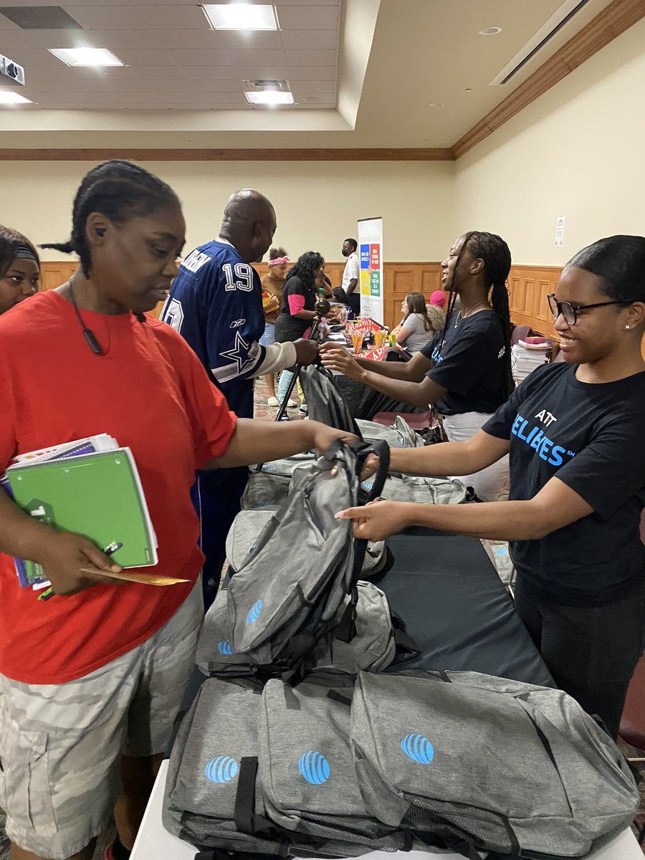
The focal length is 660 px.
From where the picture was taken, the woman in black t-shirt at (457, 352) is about 2176 mm away.
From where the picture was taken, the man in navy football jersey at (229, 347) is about 2005 mm away.
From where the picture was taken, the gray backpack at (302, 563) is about 1295 mm away.
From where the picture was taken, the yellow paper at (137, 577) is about 1018 mm away.
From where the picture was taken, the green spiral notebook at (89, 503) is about 1005 mm away.
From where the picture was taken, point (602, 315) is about 1296 mm away.
